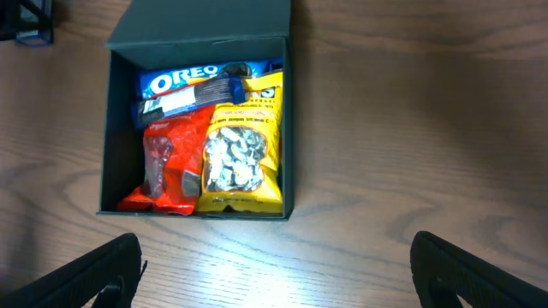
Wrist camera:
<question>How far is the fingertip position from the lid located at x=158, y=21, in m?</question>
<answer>0.300 m away.</answer>
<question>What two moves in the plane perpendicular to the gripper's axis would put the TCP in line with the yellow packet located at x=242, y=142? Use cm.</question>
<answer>Move 3.2 cm left and 4.2 cm down.</answer>
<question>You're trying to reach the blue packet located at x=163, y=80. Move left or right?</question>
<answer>Going by the photo, left.</answer>
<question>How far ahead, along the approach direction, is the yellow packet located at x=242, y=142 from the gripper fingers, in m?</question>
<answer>0.201 m ahead.</answer>
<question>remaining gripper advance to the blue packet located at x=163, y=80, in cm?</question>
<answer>The blue packet located at x=163, y=80: 26.2 cm.</answer>
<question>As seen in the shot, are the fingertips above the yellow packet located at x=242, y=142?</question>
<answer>No.</answer>
